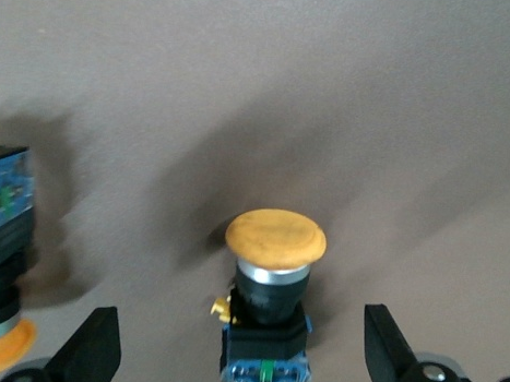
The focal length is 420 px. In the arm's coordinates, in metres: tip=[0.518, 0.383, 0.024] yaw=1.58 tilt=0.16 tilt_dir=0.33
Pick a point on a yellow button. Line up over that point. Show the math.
Yellow button: pixel (270, 315)
Where the gripper would land: (242, 305)
Offset right in the picture ≈ 0.011 m
Offset up in the picture ≈ -0.002 m
Picture right, in the arm's axes = (cos(yaw), sin(yaw)) = (cos(1.58), sin(1.58)) = (-0.009, 1.000)
Picture up, in the arm's axes = (-sin(yaw), cos(yaw)) = (-1.000, -0.009)
Move = offset right × picture right + offset up × picture up = 0.011 × (-0.009, 1.000) + (-0.002) × (-1.000, -0.009) = (0.002, 0.011) m
Target = tip + move = (0.518, 0.383) + (0.002, 0.011) = (0.520, 0.394) m
Distance to move = √(0.002² + 0.011²) = 0.011 m
Lined up before the move (within 0.02 m)? 0.011 < 0.02, so yes
